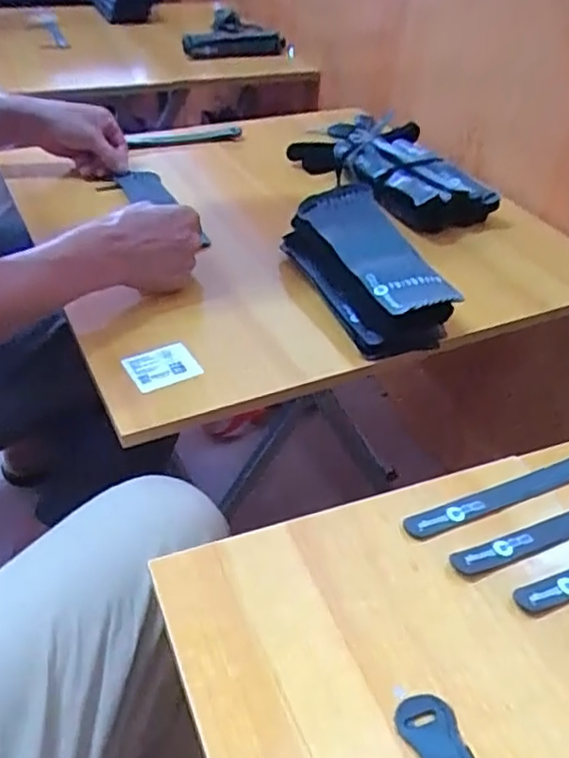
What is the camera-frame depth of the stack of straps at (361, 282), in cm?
64.9
